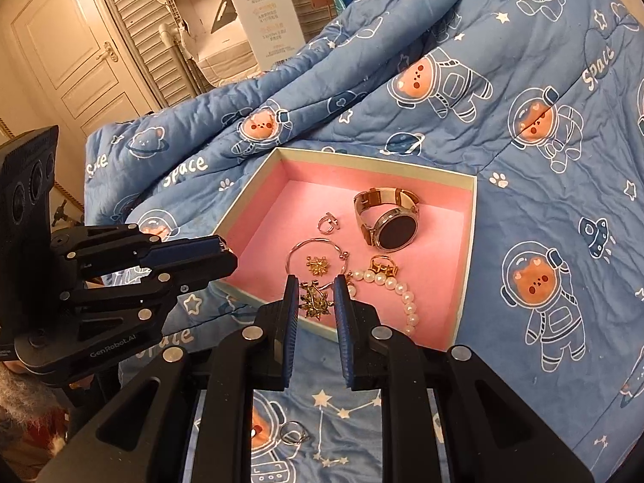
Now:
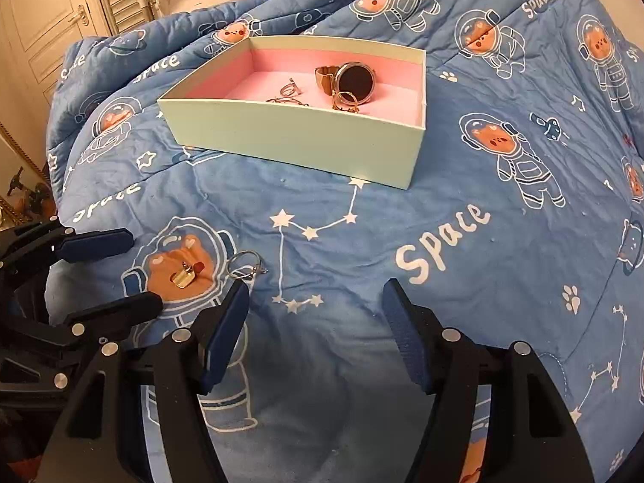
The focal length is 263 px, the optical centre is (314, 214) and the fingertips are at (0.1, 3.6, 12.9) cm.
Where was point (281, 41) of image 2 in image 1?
[314, 156]
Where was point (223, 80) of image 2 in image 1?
[256, 206]
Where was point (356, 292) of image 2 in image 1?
[374, 455]
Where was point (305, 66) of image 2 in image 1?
[342, 183]
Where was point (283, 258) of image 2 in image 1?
[322, 430]
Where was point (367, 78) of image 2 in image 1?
[410, 225]
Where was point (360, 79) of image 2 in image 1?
[402, 228]
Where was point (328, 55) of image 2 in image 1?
[367, 177]
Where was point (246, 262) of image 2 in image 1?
[294, 428]
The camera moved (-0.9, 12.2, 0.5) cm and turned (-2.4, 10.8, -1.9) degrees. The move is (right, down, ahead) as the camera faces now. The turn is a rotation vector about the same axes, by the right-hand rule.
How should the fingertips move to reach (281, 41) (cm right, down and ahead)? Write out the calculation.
In image 1: (314, 156)
Lens distortion: too large to triangulate
Depth by eye ~ 24.2 cm
Right of the camera ~ -3.6 cm
Down from the camera ~ -19.0 cm
From the fingertips = (right, down, depth) - fingertips = (-3.6, -19.0, 24.2) - (0.1, 3.6, 12.9) = (-3.7, -22.6, 11.3) cm
Would the fingertips close on that exact spot? no
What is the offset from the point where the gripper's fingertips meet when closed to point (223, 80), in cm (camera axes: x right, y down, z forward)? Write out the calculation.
In image 1: (256, 206)
Lens distortion: too large to triangulate
Depth by eye ~ 23.8 cm
Right of the camera ~ -9.5 cm
Down from the camera ~ -14.1 cm
From the fingertips = (right, down, depth) - fingertips = (-9.5, -14.1, 23.8) - (0.1, 3.6, 12.9) = (-9.6, -17.7, 10.9) cm
Would the fingertips close on that exact spot? no
